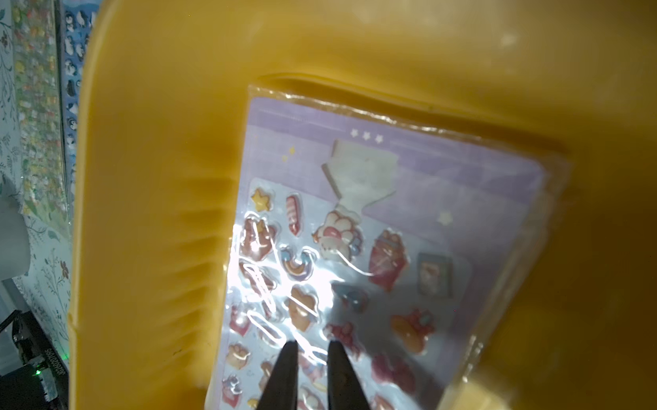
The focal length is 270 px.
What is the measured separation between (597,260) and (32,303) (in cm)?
54.0

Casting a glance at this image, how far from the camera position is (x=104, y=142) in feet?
0.264

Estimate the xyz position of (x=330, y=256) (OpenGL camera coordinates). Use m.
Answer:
(0.000, -0.018, -0.102)

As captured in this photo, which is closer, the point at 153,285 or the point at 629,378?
the point at 629,378

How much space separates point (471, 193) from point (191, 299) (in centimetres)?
13.1

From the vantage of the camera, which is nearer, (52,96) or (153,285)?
(153,285)

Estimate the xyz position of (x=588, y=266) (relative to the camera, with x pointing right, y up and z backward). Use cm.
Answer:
(7.2, -1.6, -7.7)

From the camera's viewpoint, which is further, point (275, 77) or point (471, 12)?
point (275, 77)

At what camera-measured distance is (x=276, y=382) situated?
0.073m

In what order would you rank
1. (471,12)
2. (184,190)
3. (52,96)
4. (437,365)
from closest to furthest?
(471,12)
(437,365)
(184,190)
(52,96)

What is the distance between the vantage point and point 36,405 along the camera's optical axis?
0.295m

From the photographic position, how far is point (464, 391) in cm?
9.7

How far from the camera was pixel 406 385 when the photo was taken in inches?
3.71

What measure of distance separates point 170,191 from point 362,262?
0.080 metres

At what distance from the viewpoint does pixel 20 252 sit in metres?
0.303

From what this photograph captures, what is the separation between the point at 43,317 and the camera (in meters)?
0.315

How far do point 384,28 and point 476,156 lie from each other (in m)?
0.043

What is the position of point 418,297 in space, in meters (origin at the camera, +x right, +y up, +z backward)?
(0.029, -0.028, -0.088)

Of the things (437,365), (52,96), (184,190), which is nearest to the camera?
(437,365)

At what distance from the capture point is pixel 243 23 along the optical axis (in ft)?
0.259

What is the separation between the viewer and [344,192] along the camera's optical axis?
9.7 cm

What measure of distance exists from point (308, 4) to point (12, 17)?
0.373 meters

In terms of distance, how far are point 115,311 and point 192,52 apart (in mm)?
100
